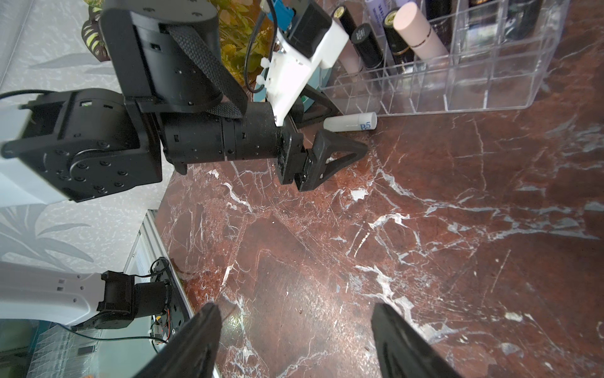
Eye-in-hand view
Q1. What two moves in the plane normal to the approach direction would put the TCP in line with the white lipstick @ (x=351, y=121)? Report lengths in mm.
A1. About 69 millimeters to the right and 41 millimeters up.

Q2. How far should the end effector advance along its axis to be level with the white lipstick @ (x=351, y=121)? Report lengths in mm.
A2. It's 211 millimeters.

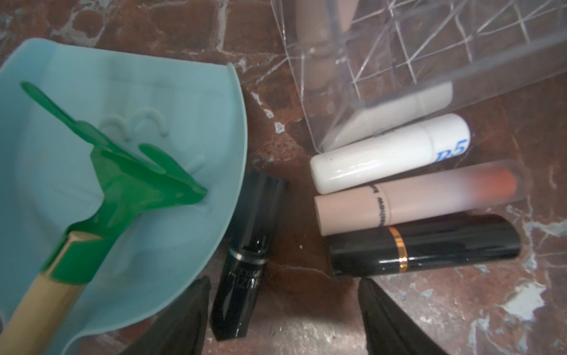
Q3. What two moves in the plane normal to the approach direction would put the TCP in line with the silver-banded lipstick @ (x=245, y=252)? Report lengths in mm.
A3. About 17 millimeters to the left and 18 millimeters up.

